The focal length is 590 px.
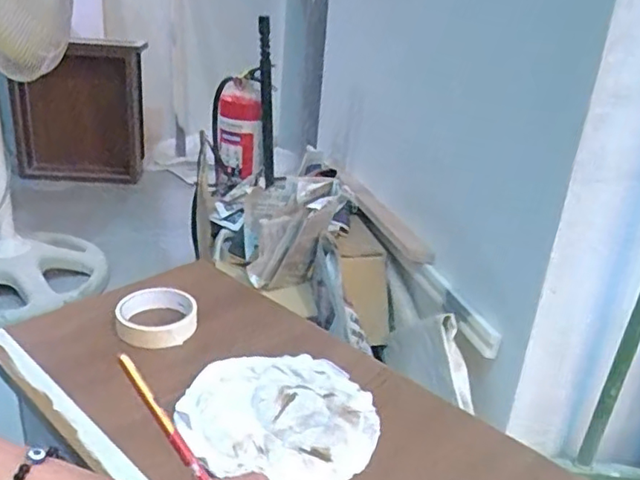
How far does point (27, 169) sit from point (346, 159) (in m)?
1.082

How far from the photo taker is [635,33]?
2.174 ft

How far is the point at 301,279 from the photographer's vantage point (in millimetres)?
1031

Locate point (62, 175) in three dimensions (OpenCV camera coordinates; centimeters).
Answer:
(-85.8, -21.4, 194.4)

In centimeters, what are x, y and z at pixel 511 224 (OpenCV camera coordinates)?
(44.5, -3.6, 138.4)

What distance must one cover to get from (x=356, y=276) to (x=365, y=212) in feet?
0.465

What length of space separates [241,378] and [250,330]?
0.107 metres

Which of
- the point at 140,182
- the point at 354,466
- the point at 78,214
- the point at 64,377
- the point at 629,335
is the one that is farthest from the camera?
the point at 140,182

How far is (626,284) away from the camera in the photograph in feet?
2.513

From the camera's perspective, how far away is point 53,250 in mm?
1374

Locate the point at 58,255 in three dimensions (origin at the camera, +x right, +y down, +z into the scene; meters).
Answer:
(-0.617, 0.036, 1.381)

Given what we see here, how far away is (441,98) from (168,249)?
84.5 cm

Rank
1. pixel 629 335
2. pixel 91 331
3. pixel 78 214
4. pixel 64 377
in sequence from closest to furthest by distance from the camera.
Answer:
1. pixel 64 377
2. pixel 91 331
3. pixel 629 335
4. pixel 78 214

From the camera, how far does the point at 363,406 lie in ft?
1.871

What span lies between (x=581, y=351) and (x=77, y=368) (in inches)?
25.26

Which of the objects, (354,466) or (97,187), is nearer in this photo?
(354,466)

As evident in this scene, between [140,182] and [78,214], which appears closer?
[78,214]

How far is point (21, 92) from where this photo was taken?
1765 mm

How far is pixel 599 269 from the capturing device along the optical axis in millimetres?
766

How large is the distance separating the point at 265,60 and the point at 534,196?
710mm

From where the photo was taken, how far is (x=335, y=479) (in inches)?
19.53

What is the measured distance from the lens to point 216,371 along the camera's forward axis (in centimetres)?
59.1

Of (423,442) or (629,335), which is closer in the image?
(423,442)
